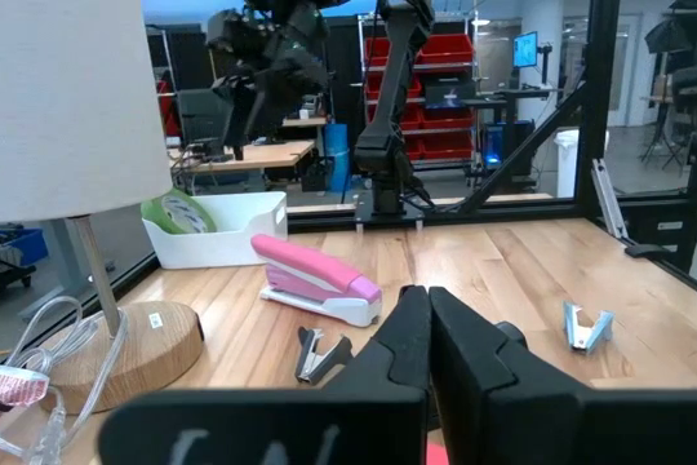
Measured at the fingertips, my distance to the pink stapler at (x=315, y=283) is 15 inches.
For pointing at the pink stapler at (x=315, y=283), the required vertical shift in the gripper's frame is down.
